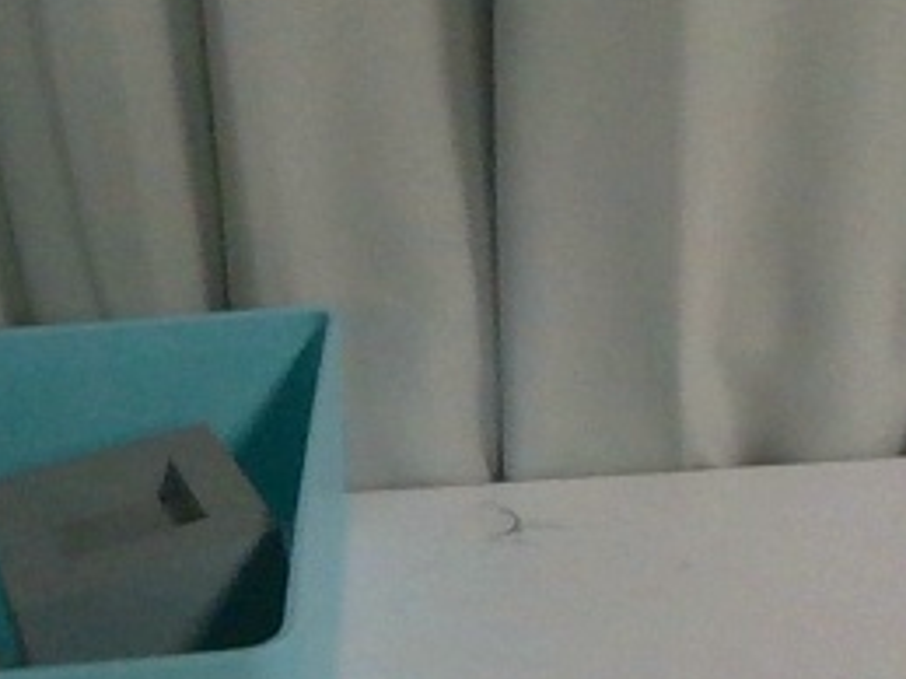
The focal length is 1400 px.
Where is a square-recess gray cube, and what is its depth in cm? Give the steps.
Position in the image: (134, 551)
Opposite edges: (9, 593), (272, 519)
Apparent size = √((272 - 9)² + (593 - 519)²) = 273 px
Real size ≈ 8.7 cm
Distance from the camera = focal length × real size / apparent size = 1400 × 8.7 / 273 = 44.6 cm
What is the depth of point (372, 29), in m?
0.541
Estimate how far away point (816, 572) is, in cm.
58.9
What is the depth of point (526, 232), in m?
0.581
